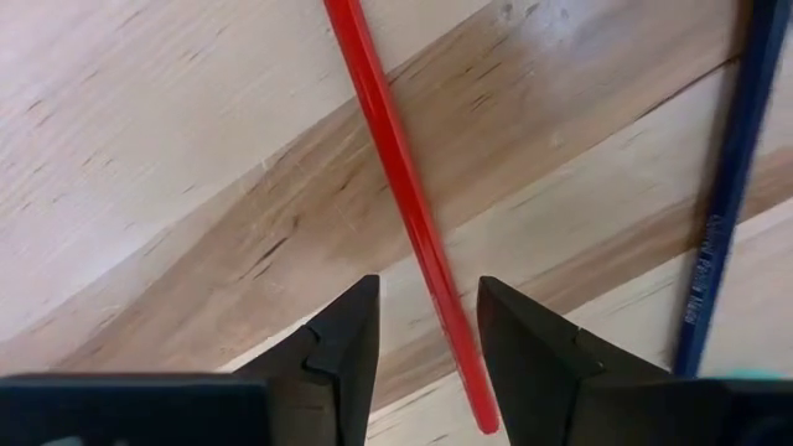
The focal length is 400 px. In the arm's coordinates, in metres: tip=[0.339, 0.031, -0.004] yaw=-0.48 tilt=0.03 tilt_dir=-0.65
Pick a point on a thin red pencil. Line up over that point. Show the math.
Thin red pencil: pixel (455, 327)
Where the gripper would land: (433, 285)
Error right in the image: about 0.007 m
Error up in the image: about -0.016 m
Image right, in the arm's axes = (cos(yaw), sin(yaw)) = (cos(-0.48), sin(-0.48)) = (0.887, -0.462)
Image up, in the arm's axes = (-sin(yaw), cos(yaw)) = (0.462, 0.887)
Move = error right * image right + error up * image up = 0.007 * (0.887, -0.462) + (-0.016) * (0.462, 0.887) = (-0.001, -0.017) m
New position = tip + move = (0.339, 0.031) + (-0.001, -0.017) = (0.338, 0.014) m
Distance to move = sqrt((-0.001)^2 + (-0.017)^2) = 0.017 m
Already lined up (within 0.02 m)? 0.017 < 0.02, so yes
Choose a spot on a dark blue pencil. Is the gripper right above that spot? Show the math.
Dark blue pencil: pixel (720, 209)
Where the gripper would land: (433, 285)
Error right in the image: about 0.077 m
Error up in the image: about 0.022 m
Image right, in the arm's axes = (cos(yaw), sin(yaw)) = (cos(-0.48), sin(-0.48)) = (0.887, -0.462)
Image up, in the arm's axes = (-sin(yaw), cos(yaw)) = (0.462, 0.887)
Move = error right * image right + error up * image up = 0.077 * (0.887, -0.462) + 0.022 * (0.462, 0.887) = (0.078, -0.016) m
New position = tip + move = (0.339, 0.031) + (0.078, -0.016) = (0.417, 0.015) m
Distance to move = sqrt(0.078^2 + (-0.016)^2) = 0.080 m
Lined up (within 0.02 m)? 0.080 >= 0.02, so no
